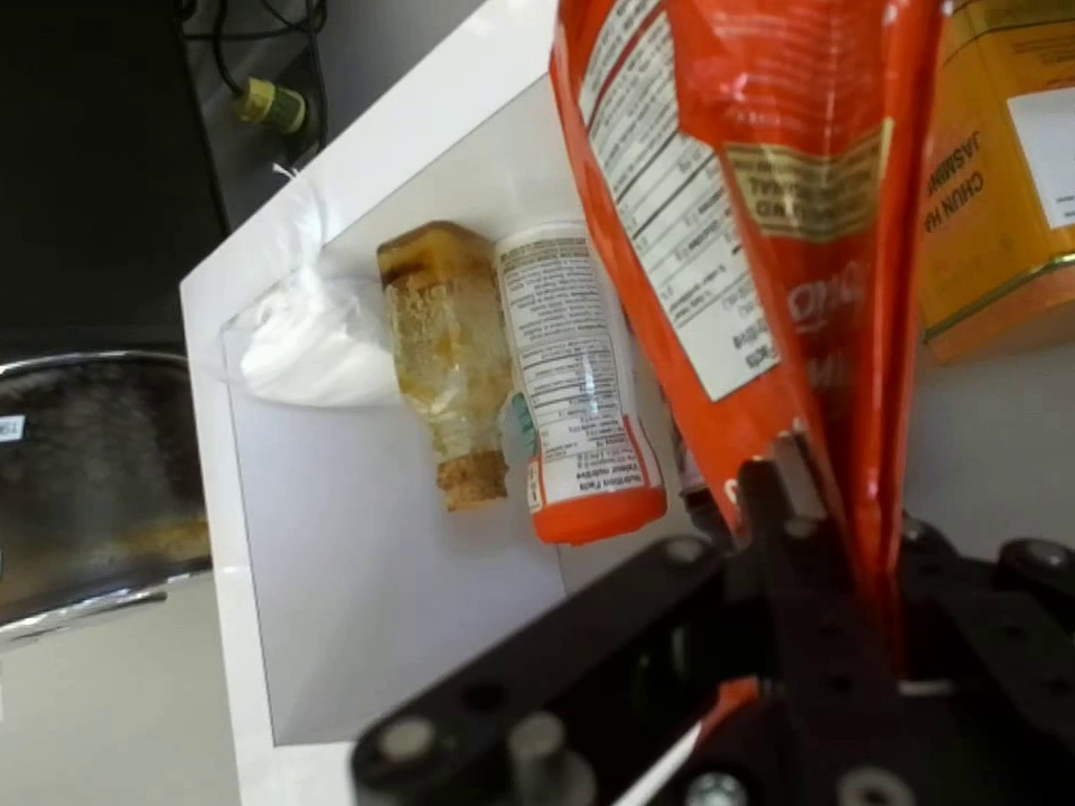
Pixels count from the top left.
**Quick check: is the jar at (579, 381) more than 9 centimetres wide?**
No

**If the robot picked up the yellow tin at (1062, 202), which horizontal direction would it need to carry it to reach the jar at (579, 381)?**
left

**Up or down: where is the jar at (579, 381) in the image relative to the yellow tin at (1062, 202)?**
down

